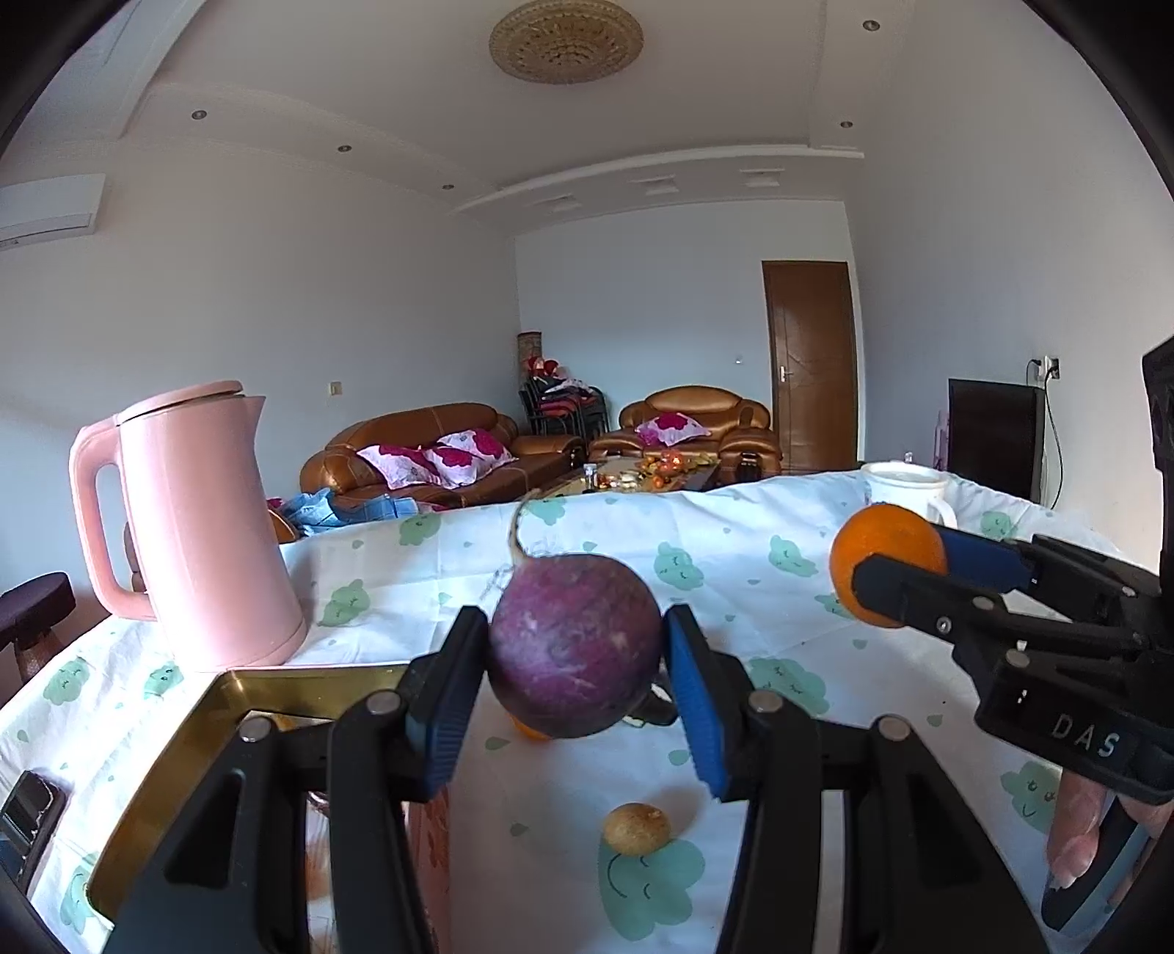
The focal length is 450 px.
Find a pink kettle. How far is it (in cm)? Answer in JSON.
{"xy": [199, 529], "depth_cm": 24.2}
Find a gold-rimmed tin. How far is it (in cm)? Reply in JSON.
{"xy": [221, 705], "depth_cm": 19.1}
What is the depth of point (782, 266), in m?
3.583
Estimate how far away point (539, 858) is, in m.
0.147
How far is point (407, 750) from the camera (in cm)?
6.8
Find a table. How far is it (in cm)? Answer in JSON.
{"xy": [734, 573], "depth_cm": 40.9}
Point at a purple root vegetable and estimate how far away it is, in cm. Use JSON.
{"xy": [577, 646], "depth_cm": 9.4}
